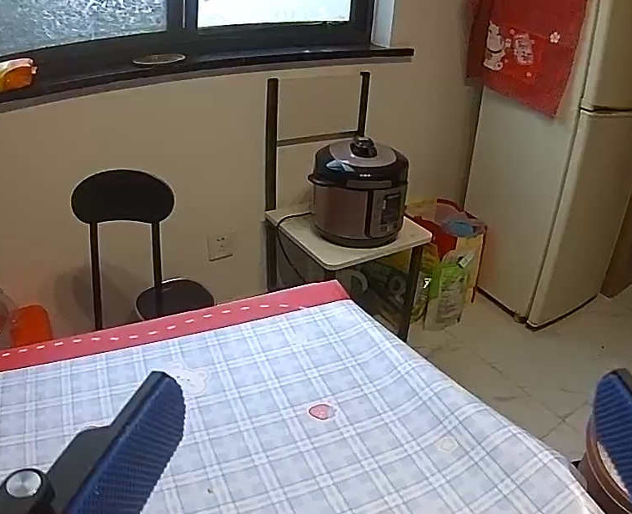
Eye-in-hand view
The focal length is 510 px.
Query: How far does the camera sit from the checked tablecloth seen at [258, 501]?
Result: 0.46 m
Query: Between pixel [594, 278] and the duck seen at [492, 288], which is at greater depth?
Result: I don't see any duck in this image.
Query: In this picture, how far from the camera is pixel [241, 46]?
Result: 1.47 m
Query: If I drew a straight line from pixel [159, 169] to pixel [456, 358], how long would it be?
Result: 1.14 m
